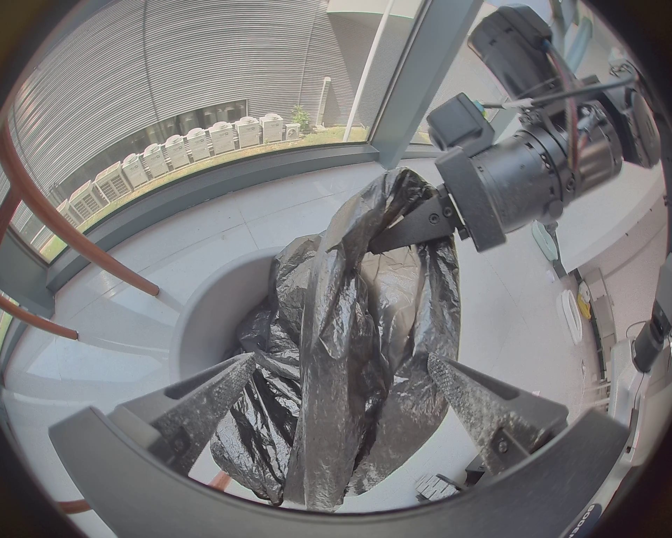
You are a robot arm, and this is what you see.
Need depth of point (x=340, y=121) from the camera. [centimetres]

Roughly 58.8 cm.

From where this photo was taken, how far away is point (x=476, y=305) in centimetres?

Roughly 53.3 cm.

Measure how far point (x=476, y=305) and point (x=248, y=149) are from each other. [centimetres]

Roughly 93.7 cm.

If I drew a straight line from point (x=340, y=121) to point (x=404, y=130), how long would it be in centimetres?

Roughly 25.4 cm.

What is the distance between the camera and point (x=248, y=149) in centimetres?

Roughly 49.4 cm.

Next, the distance between point (x=374, y=143) and point (x=324, y=167). [centimetres]

Roughly 30.7 cm.

i need the depth for point (x=374, y=143)
[centimetres]

Roughly 73.1 cm.

